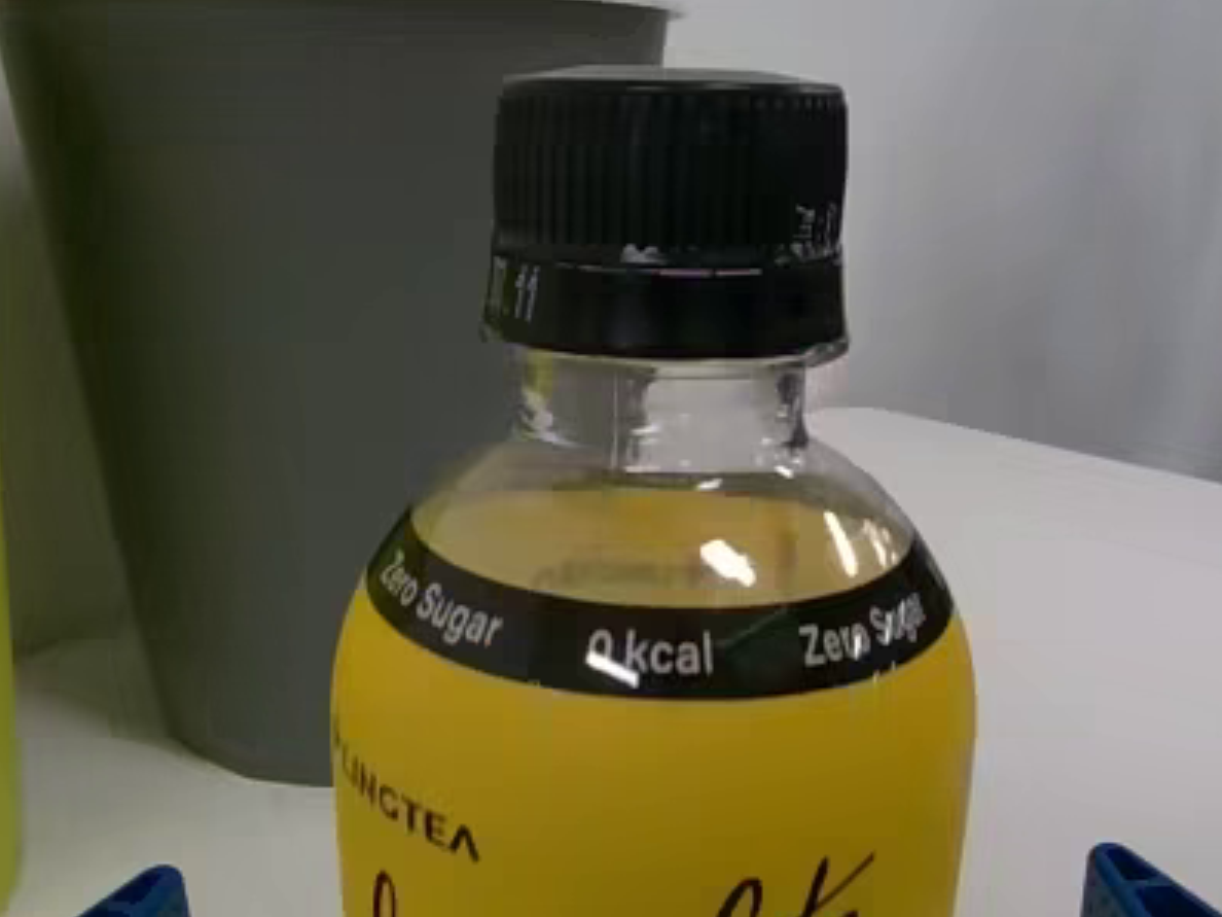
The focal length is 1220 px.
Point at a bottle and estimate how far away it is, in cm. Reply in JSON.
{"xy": [652, 912], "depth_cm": 9.3}
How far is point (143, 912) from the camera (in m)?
0.131
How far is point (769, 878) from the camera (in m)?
0.094
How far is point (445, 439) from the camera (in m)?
0.336
